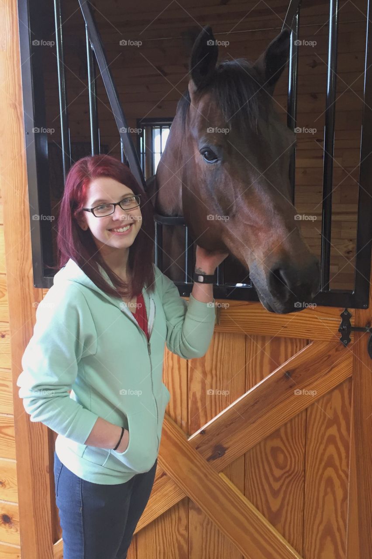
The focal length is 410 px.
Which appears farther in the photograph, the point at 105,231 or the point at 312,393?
the point at 312,393

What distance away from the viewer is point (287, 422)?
45.4 inches

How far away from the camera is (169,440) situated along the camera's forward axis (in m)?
1.24

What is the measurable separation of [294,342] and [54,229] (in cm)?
82

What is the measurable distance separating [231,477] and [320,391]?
0.39 metres

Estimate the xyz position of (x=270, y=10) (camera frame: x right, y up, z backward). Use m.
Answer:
(0.48, 1.53, -2.31)

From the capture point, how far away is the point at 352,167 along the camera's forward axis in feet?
8.36

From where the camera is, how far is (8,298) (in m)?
1.36

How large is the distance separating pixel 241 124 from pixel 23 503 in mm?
1426

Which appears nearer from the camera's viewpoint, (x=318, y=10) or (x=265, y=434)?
(x=265, y=434)

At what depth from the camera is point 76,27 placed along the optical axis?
252 cm

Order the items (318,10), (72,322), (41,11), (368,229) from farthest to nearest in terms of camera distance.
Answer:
(318,10) → (41,11) → (368,229) → (72,322)

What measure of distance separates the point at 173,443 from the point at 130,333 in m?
0.55

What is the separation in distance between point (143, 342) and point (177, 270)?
17.8 inches

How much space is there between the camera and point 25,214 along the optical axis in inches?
51.1

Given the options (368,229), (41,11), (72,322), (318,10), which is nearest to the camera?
(72,322)

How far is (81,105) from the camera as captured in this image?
2902 mm

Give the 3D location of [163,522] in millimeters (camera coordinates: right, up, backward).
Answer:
(-71, -785, -1311)

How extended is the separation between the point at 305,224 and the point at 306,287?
6.36 feet

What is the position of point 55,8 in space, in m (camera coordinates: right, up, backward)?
(-0.37, 0.77, -1.15)

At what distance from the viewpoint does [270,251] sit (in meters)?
0.77

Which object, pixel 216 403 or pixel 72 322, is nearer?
pixel 72 322

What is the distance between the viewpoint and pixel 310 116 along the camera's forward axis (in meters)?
2.58
